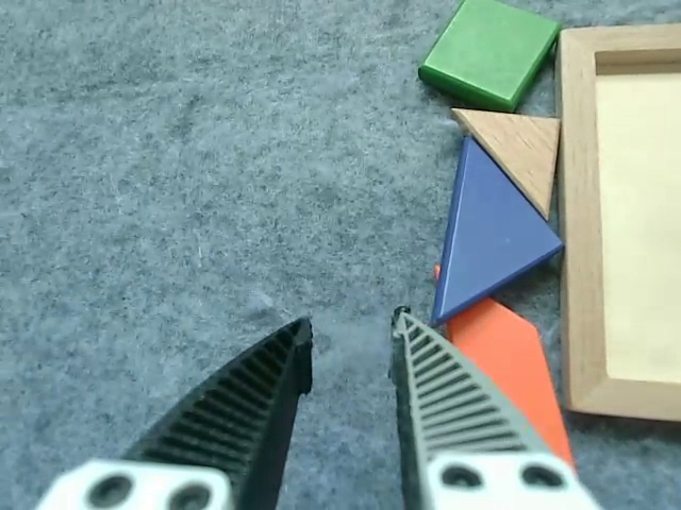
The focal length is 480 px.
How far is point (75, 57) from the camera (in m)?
0.21
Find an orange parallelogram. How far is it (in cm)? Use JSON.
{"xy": [516, 360], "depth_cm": 13.5}
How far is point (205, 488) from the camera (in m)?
0.07
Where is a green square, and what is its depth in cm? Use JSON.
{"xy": [490, 47], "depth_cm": 16.0}
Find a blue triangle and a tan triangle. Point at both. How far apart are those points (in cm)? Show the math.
Blue triangle: pixel (490, 235), depth: about 14.3 cm
Tan triangle: pixel (522, 149), depth: about 15.0 cm
Gap in the image plane: about 3.0 cm
Depth gap = 15.0 - 14.3 = 0.7 cm
Distance = sqrt(gap in the image plane^2 + depth gap^2) = sqrt(3.0^2 + 0.7^2) = 3.1 cm
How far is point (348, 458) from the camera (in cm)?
14.7
